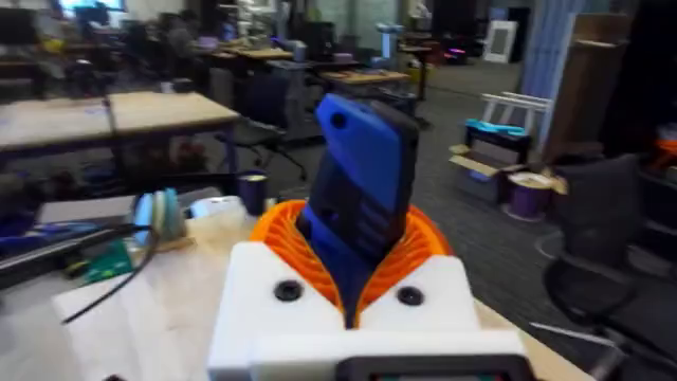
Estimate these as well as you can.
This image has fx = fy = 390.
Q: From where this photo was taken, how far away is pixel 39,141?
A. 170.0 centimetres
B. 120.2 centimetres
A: A.
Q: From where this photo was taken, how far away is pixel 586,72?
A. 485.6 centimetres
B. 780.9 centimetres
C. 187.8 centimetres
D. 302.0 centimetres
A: D.
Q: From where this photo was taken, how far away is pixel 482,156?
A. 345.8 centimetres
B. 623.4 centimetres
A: A.
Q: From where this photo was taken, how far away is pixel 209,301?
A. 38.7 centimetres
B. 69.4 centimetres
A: B.
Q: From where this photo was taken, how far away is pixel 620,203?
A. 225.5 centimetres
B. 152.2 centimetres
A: B.
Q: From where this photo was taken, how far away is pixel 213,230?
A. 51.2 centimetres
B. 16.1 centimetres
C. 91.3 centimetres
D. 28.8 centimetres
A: C.
